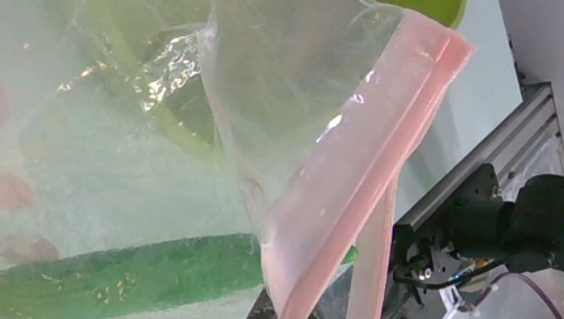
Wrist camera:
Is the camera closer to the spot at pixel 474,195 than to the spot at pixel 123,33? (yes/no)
No
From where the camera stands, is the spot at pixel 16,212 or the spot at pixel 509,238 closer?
spot at pixel 16,212
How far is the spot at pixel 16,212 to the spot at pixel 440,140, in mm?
445
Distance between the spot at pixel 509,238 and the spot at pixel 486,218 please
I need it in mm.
41
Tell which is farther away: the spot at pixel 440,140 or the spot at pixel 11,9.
spot at pixel 440,140
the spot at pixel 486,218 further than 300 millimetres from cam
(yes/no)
Yes
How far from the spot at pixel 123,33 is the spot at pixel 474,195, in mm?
445
